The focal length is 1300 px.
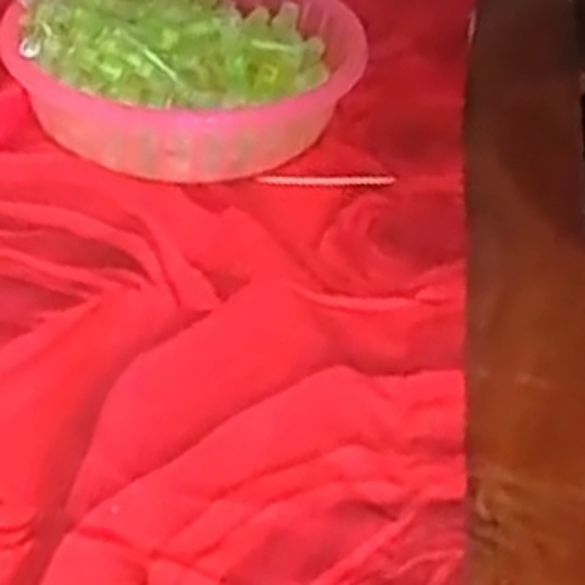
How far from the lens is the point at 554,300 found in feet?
1.798

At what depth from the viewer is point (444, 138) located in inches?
25.03

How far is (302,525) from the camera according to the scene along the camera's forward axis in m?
0.437

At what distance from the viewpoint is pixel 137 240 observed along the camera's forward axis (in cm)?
54.3

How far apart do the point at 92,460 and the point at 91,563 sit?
0.044m

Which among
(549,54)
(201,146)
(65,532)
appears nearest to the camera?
(65,532)

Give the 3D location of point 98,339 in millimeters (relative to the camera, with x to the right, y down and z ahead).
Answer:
(-73, 17, 491)

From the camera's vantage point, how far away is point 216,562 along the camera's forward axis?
423 millimetres

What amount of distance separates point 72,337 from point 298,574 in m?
0.133

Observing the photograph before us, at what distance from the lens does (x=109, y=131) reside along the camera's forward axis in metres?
0.567

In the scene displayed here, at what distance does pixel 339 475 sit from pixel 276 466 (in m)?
0.022

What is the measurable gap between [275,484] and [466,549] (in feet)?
0.219

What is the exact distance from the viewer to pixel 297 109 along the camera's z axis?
0.571 m

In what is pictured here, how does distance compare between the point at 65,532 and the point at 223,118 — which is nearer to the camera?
the point at 65,532

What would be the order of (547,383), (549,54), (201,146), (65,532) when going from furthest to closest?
(549,54) → (201,146) → (547,383) → (65,532)

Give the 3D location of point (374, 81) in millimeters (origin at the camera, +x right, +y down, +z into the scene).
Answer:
(44, -114, 699)

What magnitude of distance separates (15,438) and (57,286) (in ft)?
0.293

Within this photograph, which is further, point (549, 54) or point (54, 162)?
point (549, 54)

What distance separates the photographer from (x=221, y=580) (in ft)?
1.370

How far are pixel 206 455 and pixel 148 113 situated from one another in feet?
0.547

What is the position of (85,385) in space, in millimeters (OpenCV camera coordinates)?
(-75, 33, 473)

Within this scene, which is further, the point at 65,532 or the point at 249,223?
the point at 249,223

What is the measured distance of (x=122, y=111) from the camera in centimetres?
55.5
